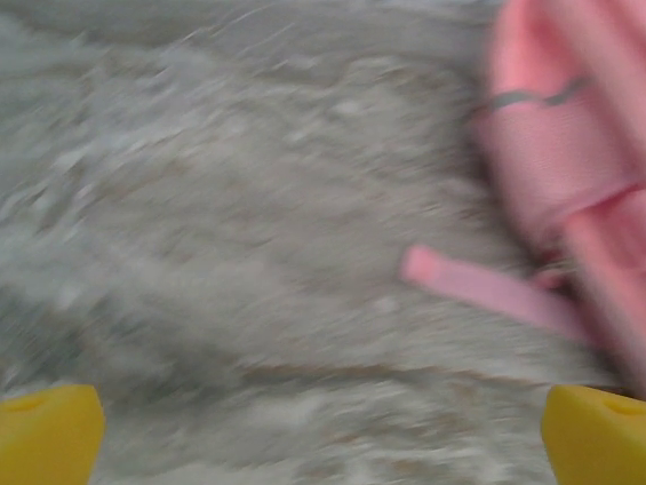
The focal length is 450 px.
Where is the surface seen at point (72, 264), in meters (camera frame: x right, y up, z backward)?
(-0.145, -0.013, -0.255)

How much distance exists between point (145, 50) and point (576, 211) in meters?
0.348

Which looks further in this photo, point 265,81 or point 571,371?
point 265,81

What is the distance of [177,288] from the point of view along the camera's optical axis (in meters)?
0.254

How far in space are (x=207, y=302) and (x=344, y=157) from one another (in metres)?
0.145

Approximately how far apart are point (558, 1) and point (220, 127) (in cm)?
23.8

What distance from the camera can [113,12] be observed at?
404mm

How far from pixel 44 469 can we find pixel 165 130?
0.929 ft

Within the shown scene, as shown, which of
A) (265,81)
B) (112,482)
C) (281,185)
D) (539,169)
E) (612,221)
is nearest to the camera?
(112,482)

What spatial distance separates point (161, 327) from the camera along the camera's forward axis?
0.786 ft

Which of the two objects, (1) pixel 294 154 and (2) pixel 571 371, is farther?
(1) pixel 294 154

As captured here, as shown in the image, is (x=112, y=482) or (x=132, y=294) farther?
(x=132, y=294)

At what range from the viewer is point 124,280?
253mm

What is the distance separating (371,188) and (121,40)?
0.257 meters

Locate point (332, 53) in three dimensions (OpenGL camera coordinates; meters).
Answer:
(0.008, 0.168, -0.398)

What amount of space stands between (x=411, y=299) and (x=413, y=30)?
0.292m

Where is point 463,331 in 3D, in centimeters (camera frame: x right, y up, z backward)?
(8.0, -5.0, -25.6)

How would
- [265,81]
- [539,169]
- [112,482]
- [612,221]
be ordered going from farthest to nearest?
[265,81], [539,169], [612,221], [112,482]

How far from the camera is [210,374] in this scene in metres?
0.228

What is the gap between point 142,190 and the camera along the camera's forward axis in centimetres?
29.1

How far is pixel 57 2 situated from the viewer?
0.404 m

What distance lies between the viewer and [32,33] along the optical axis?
375 mm

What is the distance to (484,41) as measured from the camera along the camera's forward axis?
43.2cm
